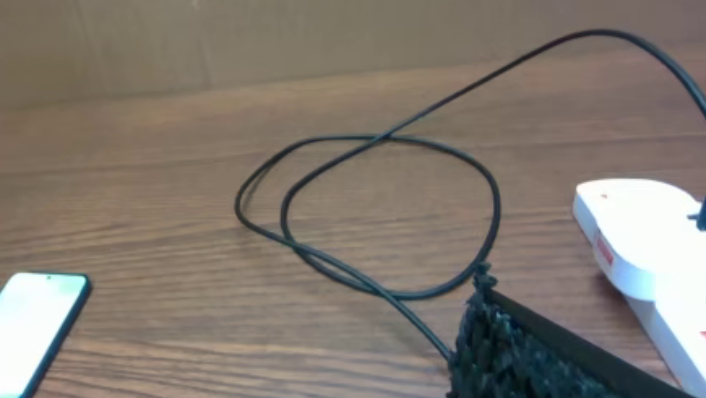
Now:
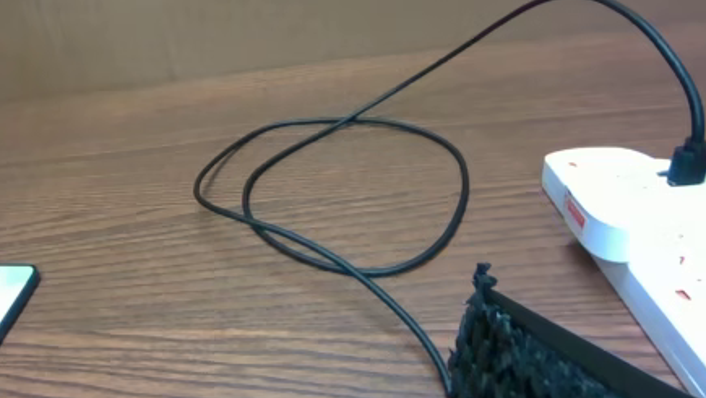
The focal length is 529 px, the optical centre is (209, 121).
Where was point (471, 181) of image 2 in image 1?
[503, 205]
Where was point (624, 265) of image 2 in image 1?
[650, 304]
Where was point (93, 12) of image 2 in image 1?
[133, 22]
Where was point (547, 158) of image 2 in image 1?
[579, 188]
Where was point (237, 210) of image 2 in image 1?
[275, 227]
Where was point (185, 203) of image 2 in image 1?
[225, 218]
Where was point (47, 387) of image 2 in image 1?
[104, 393]
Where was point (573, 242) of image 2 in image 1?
[601, 275]
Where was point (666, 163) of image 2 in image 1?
[697, 206]
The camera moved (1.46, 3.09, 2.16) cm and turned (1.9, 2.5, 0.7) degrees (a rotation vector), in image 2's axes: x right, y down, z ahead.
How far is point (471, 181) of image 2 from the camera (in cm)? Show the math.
Same point in image 1: (503, 205)
Lens distortion: small
With the camera's turn undone = (503, 205) rotated by (-1.9, -2.5, -0.7) degrees = (476, 218)
Shift in y = 218 - 181 = 37 px
Pixels from centre = 218 - 121 = 97 px
Depth = (focal length × move down - pixels from centre × move ahead) / shift = (529 × 3.09 - 97 × 2.16) / 37 = (1634.61 - 209.52) / 37 = 1425.09 / 37 = 38.5 cm
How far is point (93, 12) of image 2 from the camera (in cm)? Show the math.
Same point in image 1: (133, 22)
Lens distortion: small
With the camera's turn undone = (133, 22) rotated by (-1.9, -2.5, -0.7) degrees = (109, 40)
Shift in y = 40 - 12 = 28 px
Pixels from centre = 40 - 121 = -81 px
Depth = (focal length × move down - pixels from centre × move ahead) / shift = (529 × 3.09 - (-81) × 2.16) / 28 = (1634.61 - (-174.96)) / 28 = 1809.57 / 28 = 64.6 cm
